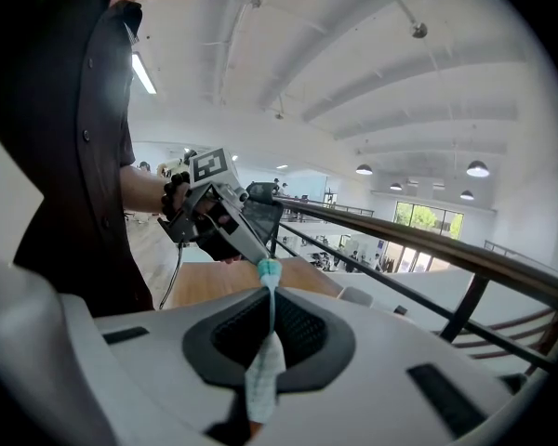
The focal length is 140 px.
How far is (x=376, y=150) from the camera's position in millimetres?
4397

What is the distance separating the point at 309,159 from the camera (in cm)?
481.7

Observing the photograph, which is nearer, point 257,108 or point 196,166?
point 196,166

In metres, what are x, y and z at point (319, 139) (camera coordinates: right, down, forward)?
(1.518, -3.045, 4.573)

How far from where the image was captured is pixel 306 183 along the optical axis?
231.62 inches

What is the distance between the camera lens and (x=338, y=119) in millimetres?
3623

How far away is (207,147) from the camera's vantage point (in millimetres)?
3566

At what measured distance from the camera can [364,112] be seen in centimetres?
298.9

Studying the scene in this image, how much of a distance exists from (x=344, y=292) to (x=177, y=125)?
5.022m

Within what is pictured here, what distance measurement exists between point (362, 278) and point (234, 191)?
2.438 meters

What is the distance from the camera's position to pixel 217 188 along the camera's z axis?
0.174 meters

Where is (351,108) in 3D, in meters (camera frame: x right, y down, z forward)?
(2.035, -3.133, 2.940)

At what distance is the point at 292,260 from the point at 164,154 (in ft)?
17.807

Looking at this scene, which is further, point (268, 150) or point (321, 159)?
point (321, 159)

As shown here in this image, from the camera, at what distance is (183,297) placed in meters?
0.343

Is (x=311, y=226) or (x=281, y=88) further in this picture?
(x=311, y=226)

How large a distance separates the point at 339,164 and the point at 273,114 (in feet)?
10.736
